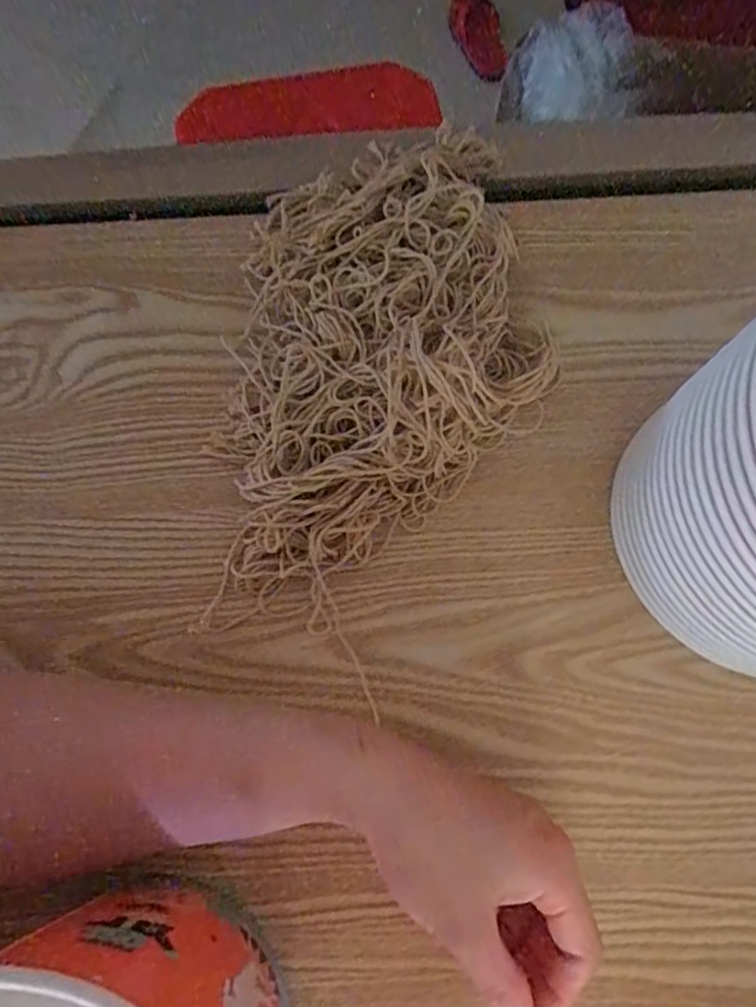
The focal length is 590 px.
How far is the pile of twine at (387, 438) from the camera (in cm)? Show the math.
Opposite edges: (482, 139), (226, 629)
Physical size ≈ 30.1 cm
Apparent size = √((482 − 226)² + (629 − 139)²) = 553 px
Depth = focal length × physical size / apparent size = 590 × 30.1 / 553 = 32.1 cm
